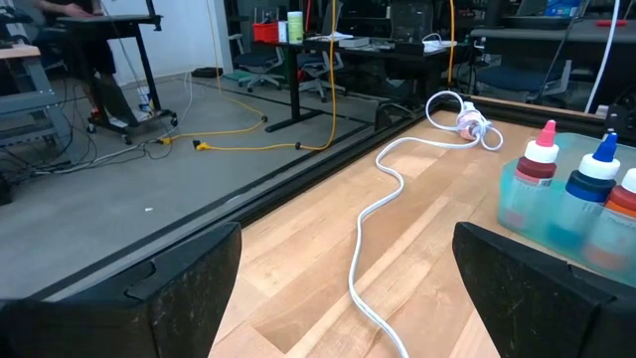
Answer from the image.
the spot at pixel (153, 239) observed depth (meters): 1.6
Euclidean distance the spot at pixel (54, 165) to the spot at pixel (60, 251) (meters): 1.1
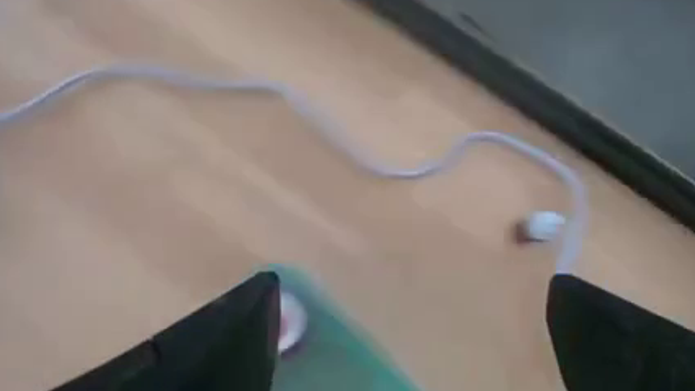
the spot at pixel (198, 193) observed depth (meters): 0.4
Euclidean distance the spot at pixel (198, 193) to the spot at pixel (197, 378) (meters): 0.3
